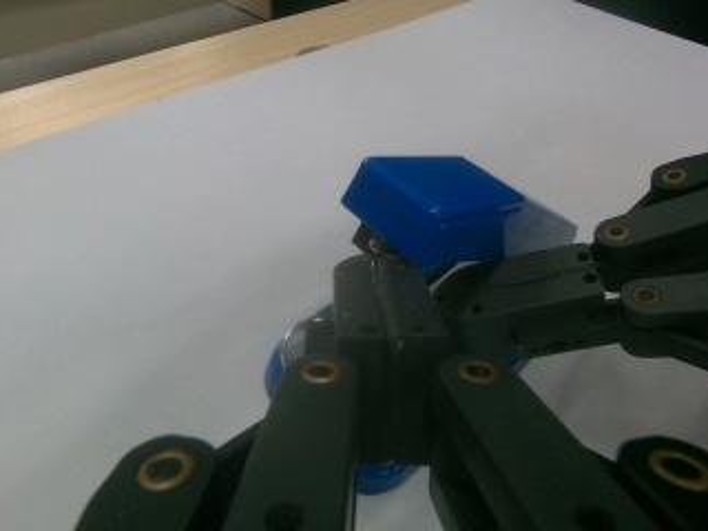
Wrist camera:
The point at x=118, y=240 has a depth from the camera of 194 mm.
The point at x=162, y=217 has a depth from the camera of 206 mm.
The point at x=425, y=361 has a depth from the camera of 65 mm.
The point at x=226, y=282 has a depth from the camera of 186 mm.
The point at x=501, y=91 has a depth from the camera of 316 mm.
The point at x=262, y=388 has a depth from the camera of 158 mm.
